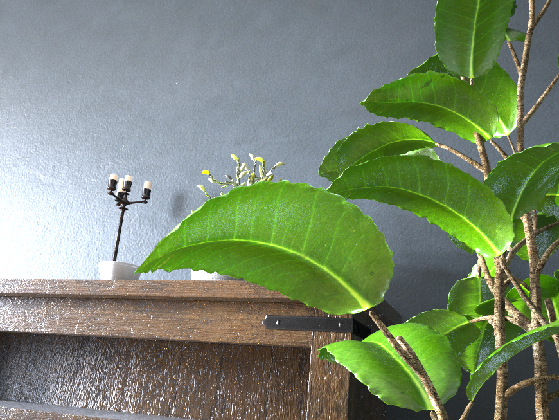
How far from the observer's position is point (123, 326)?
140 centimetres

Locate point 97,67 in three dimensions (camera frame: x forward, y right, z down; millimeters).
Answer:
(2349, -747, -585)

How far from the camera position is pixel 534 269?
2.65 feet

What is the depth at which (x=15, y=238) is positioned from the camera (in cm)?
220

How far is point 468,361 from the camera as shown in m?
0.97

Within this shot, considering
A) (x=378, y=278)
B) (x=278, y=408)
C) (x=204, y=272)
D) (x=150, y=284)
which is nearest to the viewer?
(x=378, y=278)

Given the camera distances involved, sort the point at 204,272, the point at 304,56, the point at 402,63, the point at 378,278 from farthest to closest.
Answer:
1. the point at 304,56
2. the point at 402,63
3. the point at 204,272
4. the point at 378,278

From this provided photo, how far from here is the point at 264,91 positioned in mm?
2009

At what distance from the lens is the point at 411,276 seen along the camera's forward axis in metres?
1.62

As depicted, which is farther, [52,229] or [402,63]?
[52,229]

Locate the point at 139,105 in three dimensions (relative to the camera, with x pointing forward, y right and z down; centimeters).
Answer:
(220, -54, -40)

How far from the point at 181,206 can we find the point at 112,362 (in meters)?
0.56

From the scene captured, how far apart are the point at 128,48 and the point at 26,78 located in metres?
0.52

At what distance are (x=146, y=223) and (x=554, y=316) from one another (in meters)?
1.52

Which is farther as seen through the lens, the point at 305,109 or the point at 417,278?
the point at 305,109

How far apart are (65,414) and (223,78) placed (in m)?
1.24

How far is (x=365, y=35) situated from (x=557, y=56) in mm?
601

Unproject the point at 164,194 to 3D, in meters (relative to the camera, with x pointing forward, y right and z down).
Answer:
(2.02, -0.41, -0.05)

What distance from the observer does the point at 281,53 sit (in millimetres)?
2036

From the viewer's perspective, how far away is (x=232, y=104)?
204 cm

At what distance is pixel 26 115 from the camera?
94.7 inches

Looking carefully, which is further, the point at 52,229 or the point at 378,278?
the point at 52,229

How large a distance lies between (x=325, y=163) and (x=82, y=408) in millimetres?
1166
